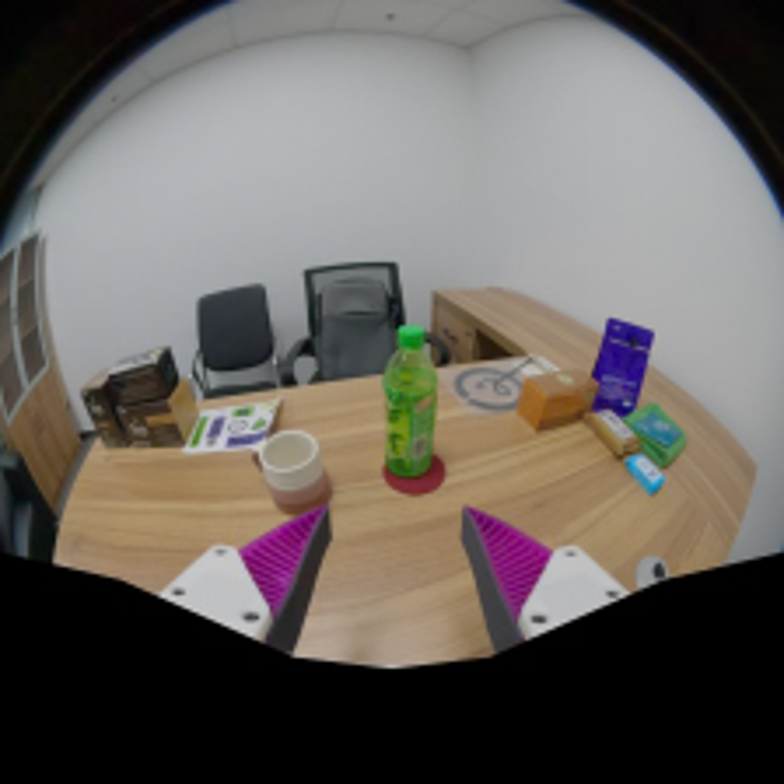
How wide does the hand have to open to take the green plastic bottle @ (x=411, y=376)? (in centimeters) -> 5.7 cm.
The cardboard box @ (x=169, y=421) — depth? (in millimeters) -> 421 mm.
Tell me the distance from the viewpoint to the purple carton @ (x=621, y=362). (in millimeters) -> 474 mm.
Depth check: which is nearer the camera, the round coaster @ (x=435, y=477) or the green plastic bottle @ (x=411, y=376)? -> The green plastic bottle.
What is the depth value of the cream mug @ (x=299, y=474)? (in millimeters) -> 324 mm.
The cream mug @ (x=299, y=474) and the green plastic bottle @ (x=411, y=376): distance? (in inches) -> 6.6 in.
